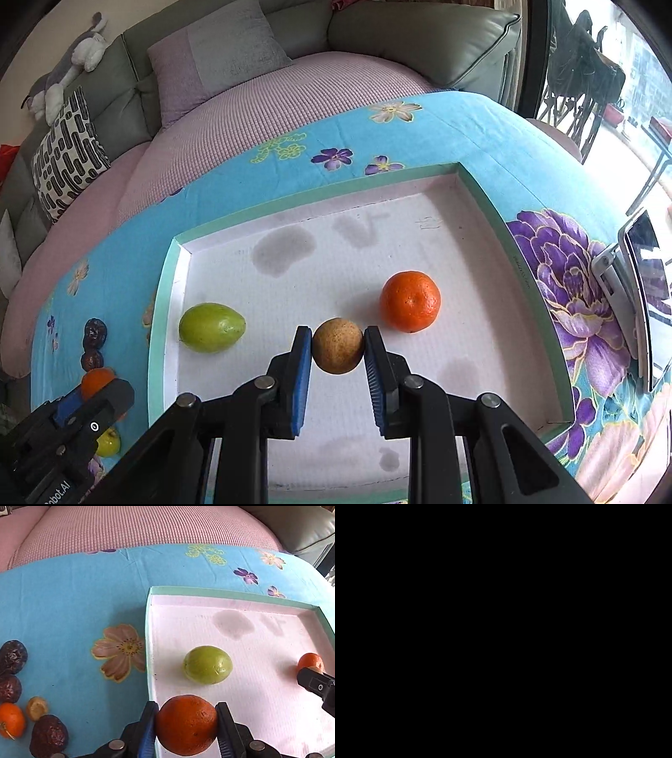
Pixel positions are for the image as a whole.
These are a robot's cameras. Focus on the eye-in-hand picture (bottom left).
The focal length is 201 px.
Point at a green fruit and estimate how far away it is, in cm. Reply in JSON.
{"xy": [207, 664], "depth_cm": 18.5}
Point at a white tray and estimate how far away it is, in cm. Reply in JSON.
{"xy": [246, 596], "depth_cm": 26.6}
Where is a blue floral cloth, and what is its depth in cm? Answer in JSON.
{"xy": [66, 593], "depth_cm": 24.0}
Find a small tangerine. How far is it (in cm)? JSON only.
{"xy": [310, 661], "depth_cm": 22.1}
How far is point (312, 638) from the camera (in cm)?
29.1
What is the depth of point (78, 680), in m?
0.187
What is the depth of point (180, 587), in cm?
23.9
